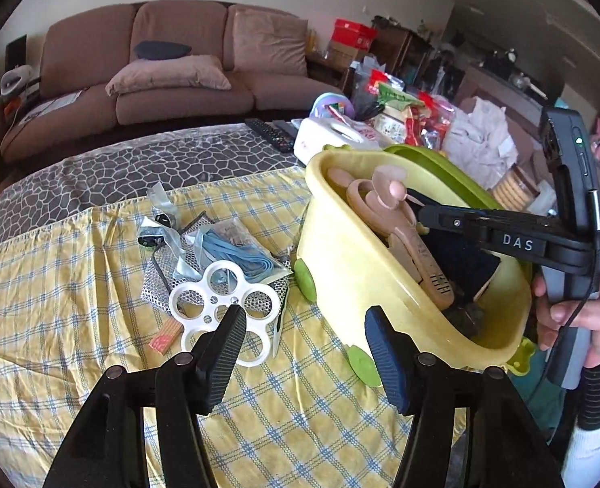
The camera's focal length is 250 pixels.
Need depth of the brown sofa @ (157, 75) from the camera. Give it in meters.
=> 0.689 meters
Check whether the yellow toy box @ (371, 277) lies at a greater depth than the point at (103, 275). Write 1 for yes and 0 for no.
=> 0
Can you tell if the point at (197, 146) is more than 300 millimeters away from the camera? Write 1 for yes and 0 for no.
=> 1
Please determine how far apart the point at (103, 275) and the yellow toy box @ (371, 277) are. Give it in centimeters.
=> 30.5 centimeters
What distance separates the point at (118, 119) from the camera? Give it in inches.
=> 27.9 inches
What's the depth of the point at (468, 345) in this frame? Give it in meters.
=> 0.121 meters
